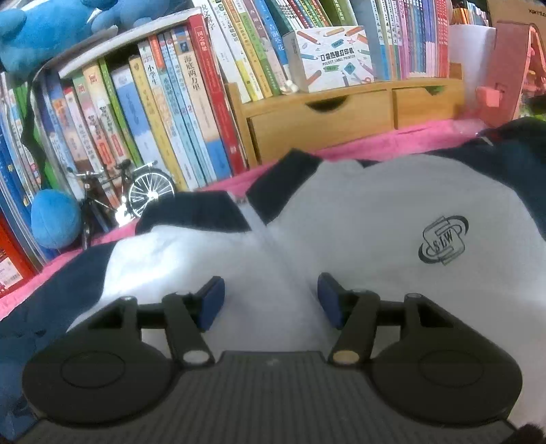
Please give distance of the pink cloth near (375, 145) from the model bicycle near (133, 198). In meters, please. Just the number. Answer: 0.323
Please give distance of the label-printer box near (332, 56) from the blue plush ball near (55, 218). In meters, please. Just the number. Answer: 0.402
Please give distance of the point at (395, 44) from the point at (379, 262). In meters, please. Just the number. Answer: 0.385
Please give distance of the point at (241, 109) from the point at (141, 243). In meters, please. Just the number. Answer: 0.203
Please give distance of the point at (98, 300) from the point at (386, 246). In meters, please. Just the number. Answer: 0.196
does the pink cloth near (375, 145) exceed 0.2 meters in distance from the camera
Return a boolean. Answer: True
